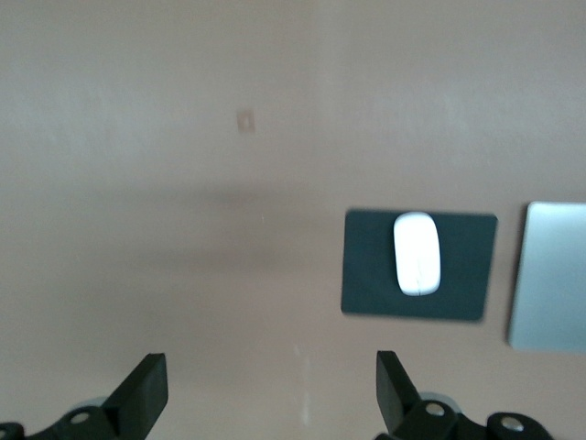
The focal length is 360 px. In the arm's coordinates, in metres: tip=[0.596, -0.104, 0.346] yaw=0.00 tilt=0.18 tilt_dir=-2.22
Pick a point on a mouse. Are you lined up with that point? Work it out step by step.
Mouse: pixel (417, 252)
Spot straight below the gripper: (315, 211)
Gap right in the picture ≈ 0.143 m
Gap up in the picture ≈ -0.053 m
Picture right, in the arm's axes = (cos(yaw), sin(yaw)) = (cos(0.00), sin(0.00)) = (1.000, 0.000)
Picture up, in the arm's axes = (-sin(yaw), cos(yaw)) = (0.000, 1.000)
Move = gap right · picture right + gap up · picture up = 0.143 · (1.000, 0.000) + (-0.053) · (0.000, 1.000) = (0.143, -0.053) m
Goal = tip + move = (0.596, -0.104) + (0.143, -0.053) = (0.739, -0.157) m
Length of the move = √(0.143² + (-0.053)²) = 0.153 m
Lined up (within 0.02 m)? 0.153 ≥ 0.02, so no
